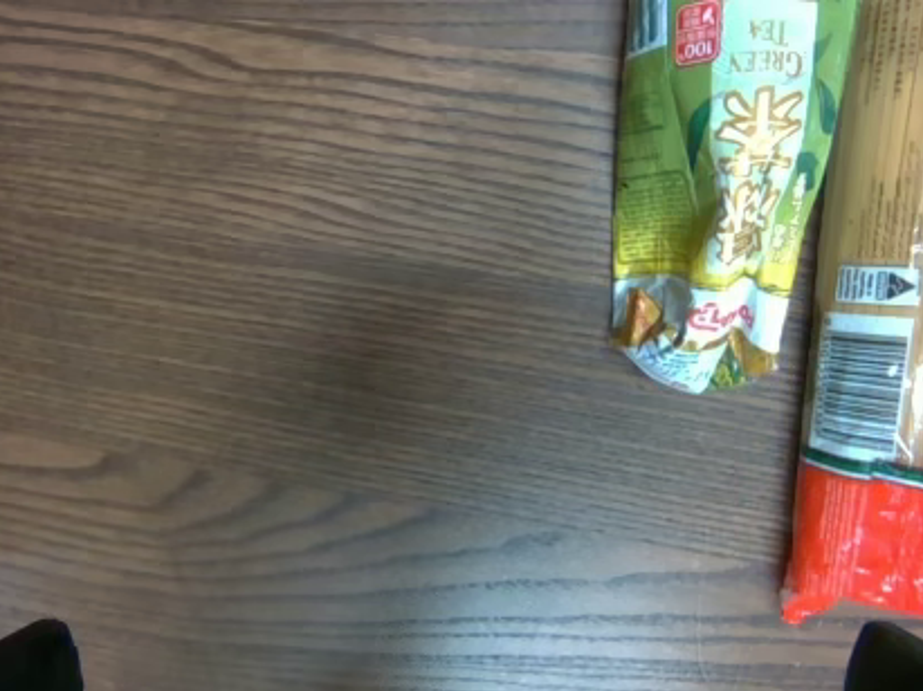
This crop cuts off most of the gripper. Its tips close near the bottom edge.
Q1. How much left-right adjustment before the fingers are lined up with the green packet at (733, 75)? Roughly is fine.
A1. 7 cm right.

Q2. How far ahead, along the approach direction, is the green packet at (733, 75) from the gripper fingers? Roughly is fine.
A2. 13 cm.

